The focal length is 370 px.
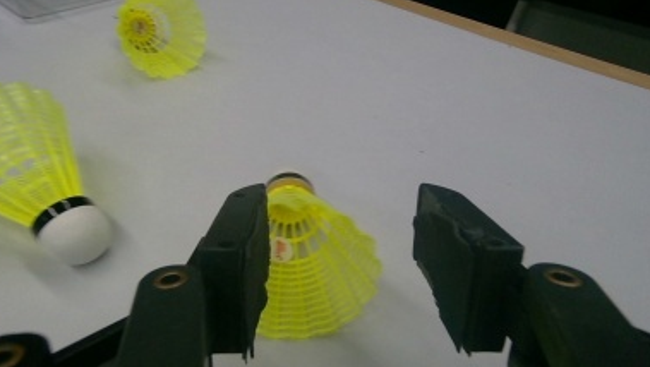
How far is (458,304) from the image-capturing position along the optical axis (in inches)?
3.02

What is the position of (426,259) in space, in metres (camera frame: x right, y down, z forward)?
(0.025, 0.019, 0.093)

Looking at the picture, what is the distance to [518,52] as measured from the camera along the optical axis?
38.8cm

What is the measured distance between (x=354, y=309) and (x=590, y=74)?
0.36 metres

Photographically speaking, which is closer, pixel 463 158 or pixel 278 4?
pixel 463 158

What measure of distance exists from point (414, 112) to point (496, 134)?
6.1 cm

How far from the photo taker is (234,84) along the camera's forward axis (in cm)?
28.5

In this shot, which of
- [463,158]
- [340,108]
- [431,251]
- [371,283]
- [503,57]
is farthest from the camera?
[503,57]

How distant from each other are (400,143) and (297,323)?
0.15 metres

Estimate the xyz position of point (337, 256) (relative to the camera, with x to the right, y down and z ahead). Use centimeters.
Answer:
(0.5, 3.2, 16.4)

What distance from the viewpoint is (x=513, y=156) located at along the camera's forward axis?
26.0 centimetres

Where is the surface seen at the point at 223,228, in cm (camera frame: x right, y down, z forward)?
(-2.1, 1.0, 7.7)

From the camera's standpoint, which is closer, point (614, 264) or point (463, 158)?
point (614, 264)

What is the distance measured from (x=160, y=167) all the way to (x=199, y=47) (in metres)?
0.12

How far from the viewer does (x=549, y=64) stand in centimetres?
37.4

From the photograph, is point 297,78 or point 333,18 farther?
point 333,18

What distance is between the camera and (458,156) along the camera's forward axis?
25.3 centimetres

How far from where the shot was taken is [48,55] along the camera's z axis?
28.7cm

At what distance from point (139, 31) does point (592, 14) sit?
5.407 ft

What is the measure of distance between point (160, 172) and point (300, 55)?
0.574 ft

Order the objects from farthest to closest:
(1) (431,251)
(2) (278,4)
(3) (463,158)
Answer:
(2) (278,4) → (3) (463,158) → (1) (431,251)

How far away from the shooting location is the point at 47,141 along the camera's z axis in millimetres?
159

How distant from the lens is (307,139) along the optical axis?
0.811 feet
